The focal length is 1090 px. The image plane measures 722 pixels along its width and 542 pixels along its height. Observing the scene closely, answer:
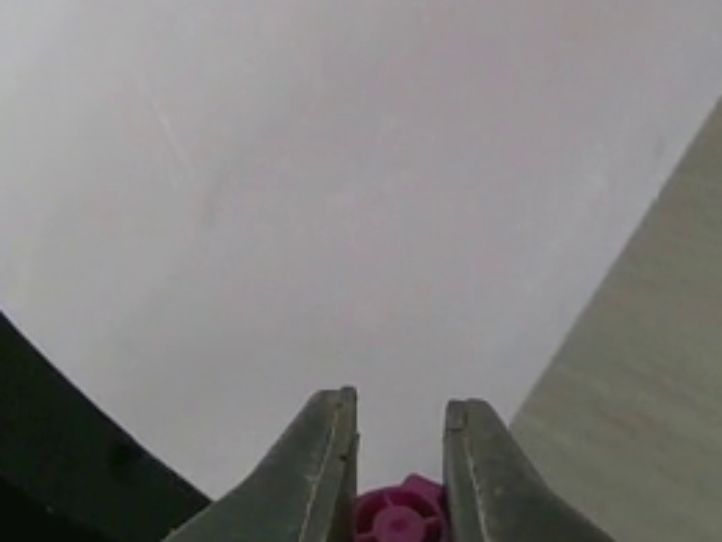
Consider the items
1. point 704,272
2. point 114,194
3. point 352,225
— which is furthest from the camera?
point 352,225

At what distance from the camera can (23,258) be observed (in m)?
0.636

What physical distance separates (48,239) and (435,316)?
0.247 metres

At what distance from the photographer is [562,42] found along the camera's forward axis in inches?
28.25

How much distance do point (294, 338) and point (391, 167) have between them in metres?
0.125

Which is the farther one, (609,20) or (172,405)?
(609,20)

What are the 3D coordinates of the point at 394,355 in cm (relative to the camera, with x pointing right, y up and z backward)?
(2.2, -5.5, -71.2)

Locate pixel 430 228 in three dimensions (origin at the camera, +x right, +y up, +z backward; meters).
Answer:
(0.046, 0.028, -0.707)

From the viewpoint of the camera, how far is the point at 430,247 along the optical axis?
2.327ft

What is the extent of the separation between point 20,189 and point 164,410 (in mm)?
157

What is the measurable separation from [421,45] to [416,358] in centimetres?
20.2

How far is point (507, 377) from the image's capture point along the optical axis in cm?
73.8

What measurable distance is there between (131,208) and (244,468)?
179 millimetres

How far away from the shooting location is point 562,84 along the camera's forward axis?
0.721 metres

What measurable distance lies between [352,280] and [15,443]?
53.7cm

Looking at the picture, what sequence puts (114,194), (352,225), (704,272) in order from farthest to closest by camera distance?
1. (352,225)
2. (114,194)
3. (704,272)

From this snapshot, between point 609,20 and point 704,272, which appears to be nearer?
point 704,272

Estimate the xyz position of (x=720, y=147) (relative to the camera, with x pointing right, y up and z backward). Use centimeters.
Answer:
(19.7, 6.7, -58.8)

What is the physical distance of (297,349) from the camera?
2.271 ft

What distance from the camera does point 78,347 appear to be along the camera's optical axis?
65.3cm

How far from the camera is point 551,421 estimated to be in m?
0.583

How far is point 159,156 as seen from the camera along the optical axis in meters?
0.651
